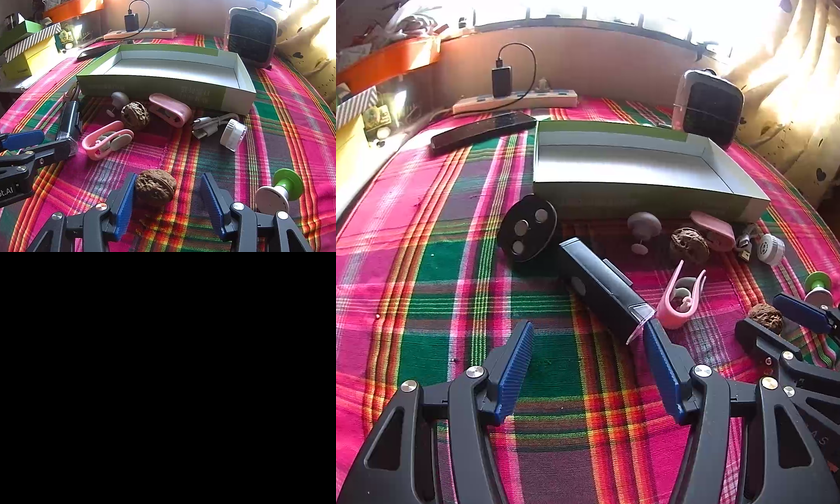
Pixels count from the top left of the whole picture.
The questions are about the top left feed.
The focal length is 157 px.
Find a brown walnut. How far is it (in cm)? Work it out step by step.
Pixel: (154, 186)
Edge pixels: (135, 184), (175, 192)
Size in pixels = √((175 − 135)² + (192 − 184)²) = 41 px
True size ≈ 2.8 cm
Distance = focal length × true size ÷ size in pixels = 157 × 2.8 ÷ 41 = 10.7 cm
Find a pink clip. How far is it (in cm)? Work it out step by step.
Pixel: (169, 109)
Edge pixels: (149, 96), (188, 121)
Size in pixels = √((188 − 149)² + (121 − 96)²) = 46 px
True size ≈ 4.9 cm
Distance = focal length × true size ÷ size in pixels = 157 × 4.9 ÷ 46 = 16.7 cm
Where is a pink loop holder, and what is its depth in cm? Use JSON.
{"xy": [106, 140], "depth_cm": 13.4}
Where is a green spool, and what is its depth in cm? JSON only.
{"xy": [281, 193], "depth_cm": 8.2}
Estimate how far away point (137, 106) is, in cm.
15.4
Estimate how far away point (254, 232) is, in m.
0.054
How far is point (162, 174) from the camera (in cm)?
11.1
